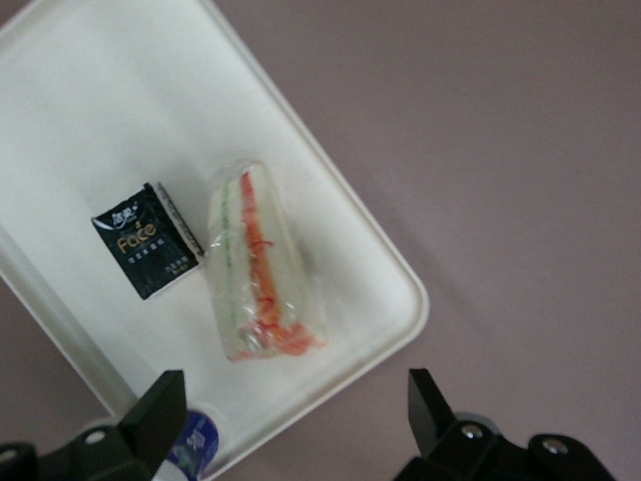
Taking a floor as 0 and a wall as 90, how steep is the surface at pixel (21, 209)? 0 deg
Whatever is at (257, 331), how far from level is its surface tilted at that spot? 6 deg
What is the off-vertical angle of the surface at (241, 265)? 58 deg
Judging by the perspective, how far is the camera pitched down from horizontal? 85 deg
